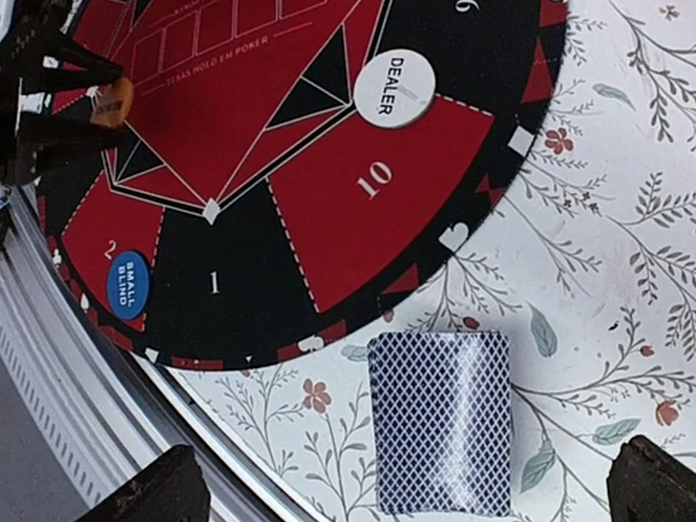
Prompt: What is the remaining forward travel for the fingers to reach the blue button at (130, 273) (cm)?
Response: approx. 19.9cm

Prompt: How far left or right of the fingertips is the blue button at (130, 273) (cm)?
Response: left by 19.1cm

